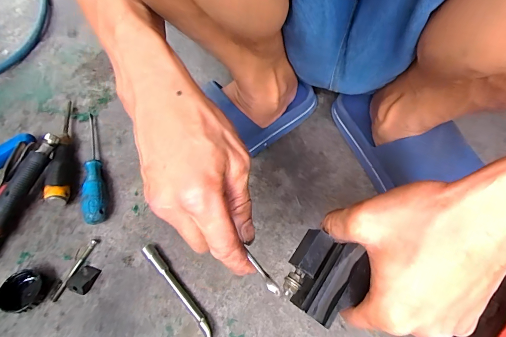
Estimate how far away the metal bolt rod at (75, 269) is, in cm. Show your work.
Opposite edges: (97, 238), (51, 301)
True span ≈ 9.3 cm
Span in pixels = sqrt((97 - 51)^2 + (301 - 238)^2) = 78 px
Focal length ≈ 310 px
Depth = focal length * true span / span in pixels = 310 * 9.3 / 78 = 37.0 cm
